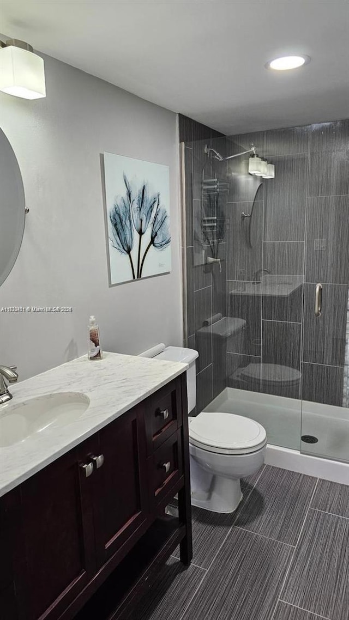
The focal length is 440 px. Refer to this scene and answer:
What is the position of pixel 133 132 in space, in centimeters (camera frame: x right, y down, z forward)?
(-22, -95, 234)

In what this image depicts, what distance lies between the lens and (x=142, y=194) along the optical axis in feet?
7.98

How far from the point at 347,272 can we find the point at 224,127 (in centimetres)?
136

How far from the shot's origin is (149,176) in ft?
8.17

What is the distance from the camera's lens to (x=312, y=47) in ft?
5.81

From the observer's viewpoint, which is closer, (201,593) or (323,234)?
(201,593)

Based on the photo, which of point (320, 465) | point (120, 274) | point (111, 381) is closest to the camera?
point (111, 381)

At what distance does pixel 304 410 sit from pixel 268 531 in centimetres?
120

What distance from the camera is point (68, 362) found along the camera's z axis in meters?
2.00

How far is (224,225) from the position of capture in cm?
337

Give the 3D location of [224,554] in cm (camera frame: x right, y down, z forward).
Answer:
(25, 119, 213)

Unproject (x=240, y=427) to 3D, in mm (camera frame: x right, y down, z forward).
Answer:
(378, 670, 2486)

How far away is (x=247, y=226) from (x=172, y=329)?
1.06 m

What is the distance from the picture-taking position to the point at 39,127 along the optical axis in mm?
1758

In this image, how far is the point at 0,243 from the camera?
164 centimetres

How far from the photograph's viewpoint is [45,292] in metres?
1.85

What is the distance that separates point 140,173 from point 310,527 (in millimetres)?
2109

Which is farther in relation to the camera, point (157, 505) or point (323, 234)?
point (323, 234)

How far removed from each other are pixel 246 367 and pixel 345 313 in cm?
88

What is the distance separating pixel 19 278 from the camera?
1726 millimetres

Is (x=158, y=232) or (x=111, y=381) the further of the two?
(x=158, y=232)

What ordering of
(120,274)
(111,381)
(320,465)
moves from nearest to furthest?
(111,381) < (120,274) < (320,465)

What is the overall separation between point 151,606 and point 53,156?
195cm
